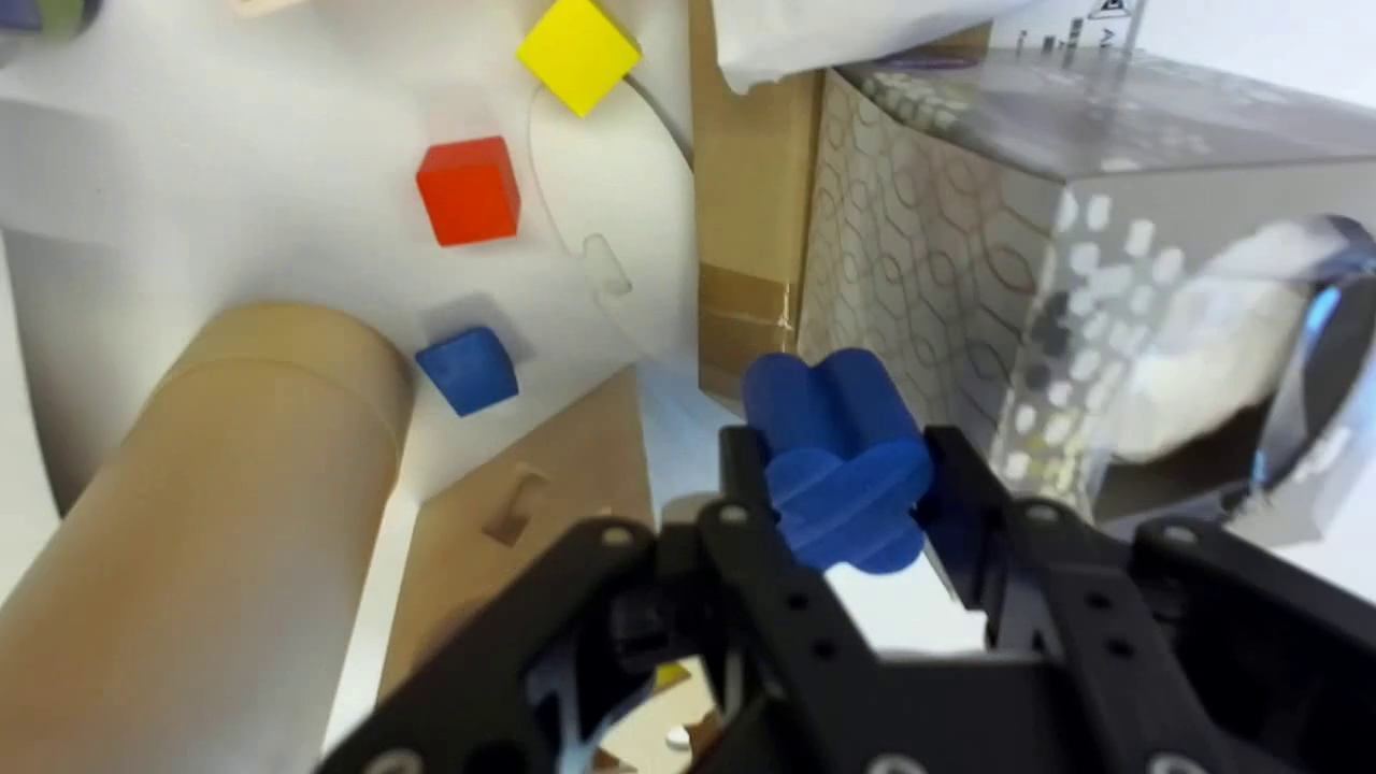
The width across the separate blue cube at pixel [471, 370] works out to 33 millimeters.
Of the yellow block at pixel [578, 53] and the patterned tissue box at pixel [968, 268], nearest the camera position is the patterned tissue box.
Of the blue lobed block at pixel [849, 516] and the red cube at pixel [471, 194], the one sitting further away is the red cube.
